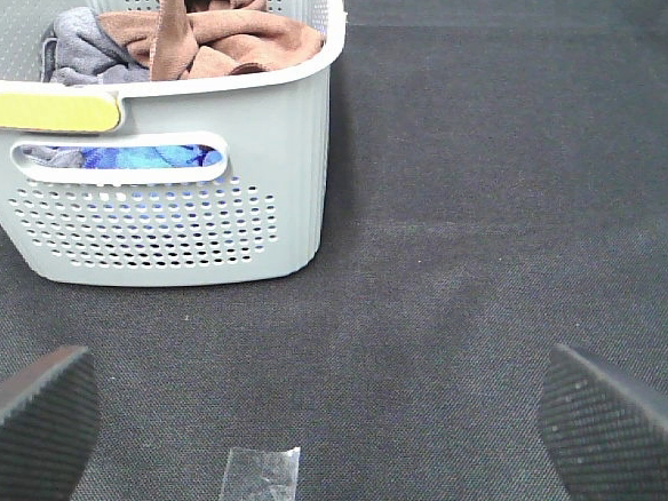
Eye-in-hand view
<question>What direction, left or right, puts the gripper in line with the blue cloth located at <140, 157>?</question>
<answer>Left</answer>
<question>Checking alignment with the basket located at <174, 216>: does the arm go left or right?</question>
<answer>Left</answer>
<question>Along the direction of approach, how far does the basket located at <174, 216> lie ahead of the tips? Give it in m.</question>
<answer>0.251 metres</answer>
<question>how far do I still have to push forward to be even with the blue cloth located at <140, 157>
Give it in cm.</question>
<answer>29.8 centimetres</answer>
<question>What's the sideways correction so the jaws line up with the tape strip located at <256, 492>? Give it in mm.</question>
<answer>Left: 36 millimetres</answer>
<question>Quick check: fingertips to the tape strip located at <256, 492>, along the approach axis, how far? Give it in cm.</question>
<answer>16.3 centimetres</answer>
